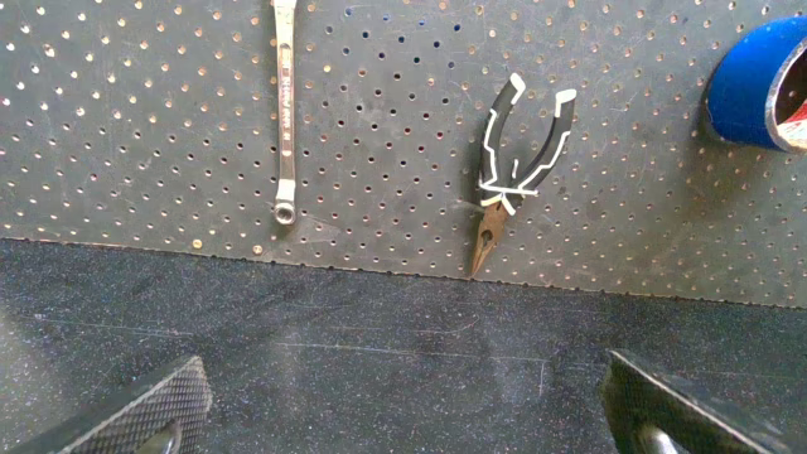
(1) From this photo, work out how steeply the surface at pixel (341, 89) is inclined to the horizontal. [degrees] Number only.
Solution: 85
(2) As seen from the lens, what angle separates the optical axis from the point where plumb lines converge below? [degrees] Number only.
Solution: 59
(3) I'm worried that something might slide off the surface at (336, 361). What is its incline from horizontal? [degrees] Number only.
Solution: 0
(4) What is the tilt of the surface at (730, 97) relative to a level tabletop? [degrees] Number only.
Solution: 77
